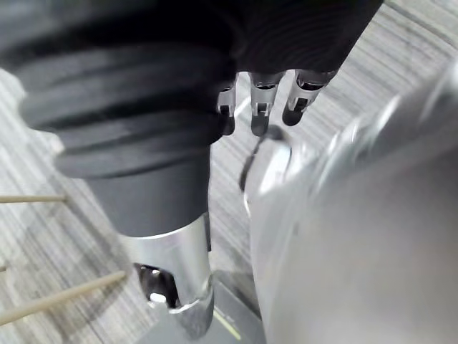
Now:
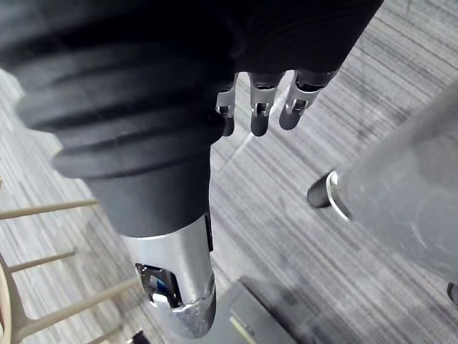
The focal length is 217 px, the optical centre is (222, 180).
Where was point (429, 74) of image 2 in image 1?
[374, 75]
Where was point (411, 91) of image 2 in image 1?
[362, 88]
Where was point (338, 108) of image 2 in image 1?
hidden
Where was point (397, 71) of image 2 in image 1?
[350, 72]
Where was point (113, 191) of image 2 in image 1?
on the gripper
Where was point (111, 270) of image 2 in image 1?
[54, 284]
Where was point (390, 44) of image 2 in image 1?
hidden
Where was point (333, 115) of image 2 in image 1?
hidden
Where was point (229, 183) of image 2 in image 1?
hidden
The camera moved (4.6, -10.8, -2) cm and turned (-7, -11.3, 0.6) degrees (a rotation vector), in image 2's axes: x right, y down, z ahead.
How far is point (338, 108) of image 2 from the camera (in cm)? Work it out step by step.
Same point in image 1: hidden, so can't triangulate
Depth ≈ 52.0 cm
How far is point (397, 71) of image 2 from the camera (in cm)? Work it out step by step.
Same point in image 1: (350, 72)
Lens distortion: small
Without the rotation = (350, 72) rotated by (7, 11.3, -0.6) degrees = (429, 13)
Parallax in y = 13 − 71 = -58 px
Pixels from centre = 13 − 180 = -167 px
Depth = (focal length × move down − pixels from centre × move ahead) / parallax = (217 × (-10.8) − (-167) × (-2)) / (-58) = (-2343.6 − 334) / (-58) = -2677.6 / (-58) = 46.2 cm
